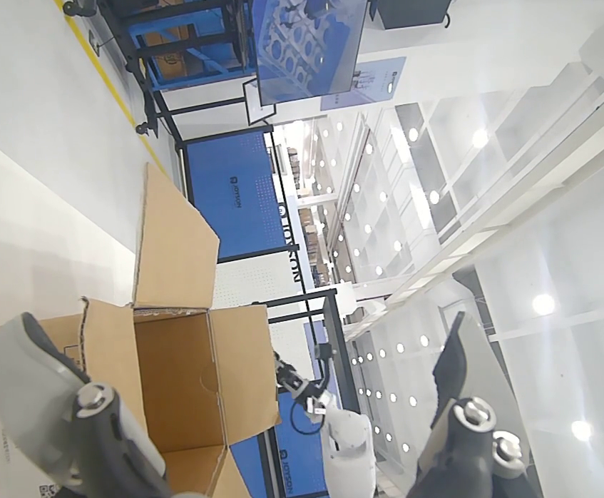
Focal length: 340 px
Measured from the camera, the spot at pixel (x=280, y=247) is 347 cm away.
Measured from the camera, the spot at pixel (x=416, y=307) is 610 cm away.
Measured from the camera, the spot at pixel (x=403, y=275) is 599 cm away.
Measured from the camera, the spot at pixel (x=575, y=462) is 388 cm away.
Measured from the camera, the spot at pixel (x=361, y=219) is 613 cm away.
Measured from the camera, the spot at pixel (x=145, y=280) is 27 cm away.
